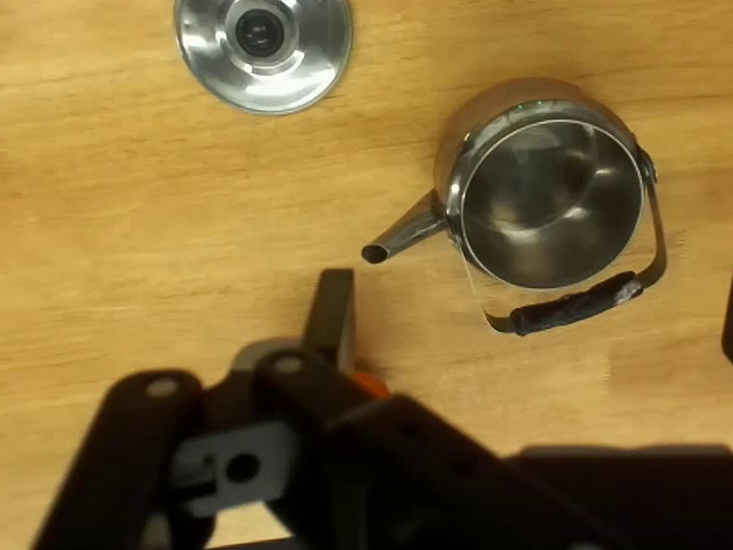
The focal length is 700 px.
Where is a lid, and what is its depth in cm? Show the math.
Pixel: (260, 3)
Endpoints: (175, 25), (350, 25)
Apparent size = 350 − 175 = 175 px
Real size ≈ 9.4 cm
Distance from the camera = focal length × real size / apparent size = 700 × 9.4 / 175 = 37.6 cm
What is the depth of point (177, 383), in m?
0.105
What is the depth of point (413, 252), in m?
0.451
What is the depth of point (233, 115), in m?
0.407
